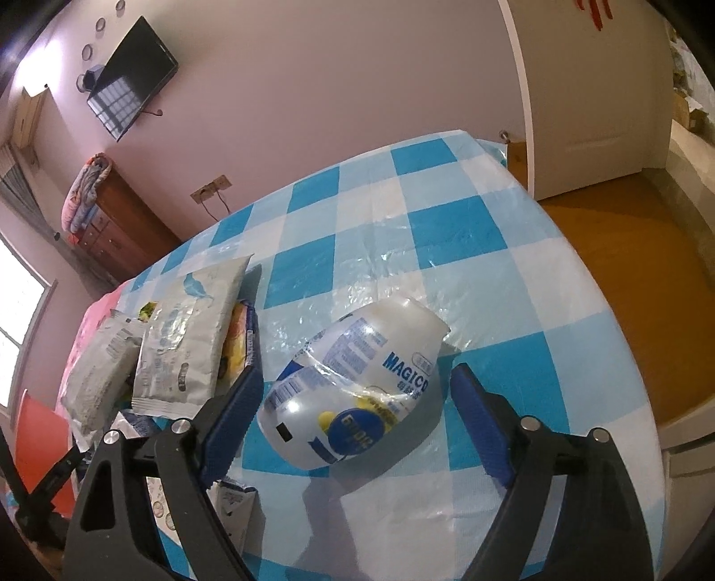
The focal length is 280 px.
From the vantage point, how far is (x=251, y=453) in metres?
0.139

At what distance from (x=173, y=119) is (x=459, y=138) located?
156.7 cm

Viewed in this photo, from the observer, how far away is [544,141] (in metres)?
0.668

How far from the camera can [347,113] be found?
105.0 cm

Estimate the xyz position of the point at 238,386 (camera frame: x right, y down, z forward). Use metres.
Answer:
(-0.045, 0.034, 0.092)

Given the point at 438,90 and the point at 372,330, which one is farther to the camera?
the point at 438,90

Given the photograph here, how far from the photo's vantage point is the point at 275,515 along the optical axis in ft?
0.368

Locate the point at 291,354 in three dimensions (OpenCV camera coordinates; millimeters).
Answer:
(-44, 37, 171)

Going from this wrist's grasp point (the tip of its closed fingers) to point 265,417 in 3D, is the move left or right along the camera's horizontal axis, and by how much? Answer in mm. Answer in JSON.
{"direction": "left", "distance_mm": 42}

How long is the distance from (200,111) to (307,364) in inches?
60.27

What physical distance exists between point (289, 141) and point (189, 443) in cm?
142.0

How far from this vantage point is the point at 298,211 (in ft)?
0.875

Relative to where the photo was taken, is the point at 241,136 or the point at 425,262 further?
the point at 241,136

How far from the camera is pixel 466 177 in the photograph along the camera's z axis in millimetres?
208

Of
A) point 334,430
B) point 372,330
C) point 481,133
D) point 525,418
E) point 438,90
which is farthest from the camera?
point 481,133

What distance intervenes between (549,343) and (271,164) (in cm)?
150.1

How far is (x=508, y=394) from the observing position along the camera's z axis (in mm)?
112

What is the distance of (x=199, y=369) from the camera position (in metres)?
0.152

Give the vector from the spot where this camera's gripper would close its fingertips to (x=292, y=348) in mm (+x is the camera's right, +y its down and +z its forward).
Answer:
(-44, -2, 44)

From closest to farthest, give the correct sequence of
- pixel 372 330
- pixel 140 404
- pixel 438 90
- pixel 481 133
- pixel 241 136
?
pixel 372 330
pixel 140 404
pixel 438 90
pixel 481 133
pixel 241 136

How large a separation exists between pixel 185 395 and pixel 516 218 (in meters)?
0.256

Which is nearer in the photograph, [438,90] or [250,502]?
[250,502]

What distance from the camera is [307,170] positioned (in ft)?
4.377

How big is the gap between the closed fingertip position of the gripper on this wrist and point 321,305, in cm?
6.9

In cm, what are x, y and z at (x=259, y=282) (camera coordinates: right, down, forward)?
(-8.6, -1.1, 22.5)

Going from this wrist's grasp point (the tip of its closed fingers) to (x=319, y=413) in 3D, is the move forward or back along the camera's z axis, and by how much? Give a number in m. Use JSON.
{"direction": "back", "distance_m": 0.028}

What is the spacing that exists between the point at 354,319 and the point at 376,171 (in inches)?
7.51
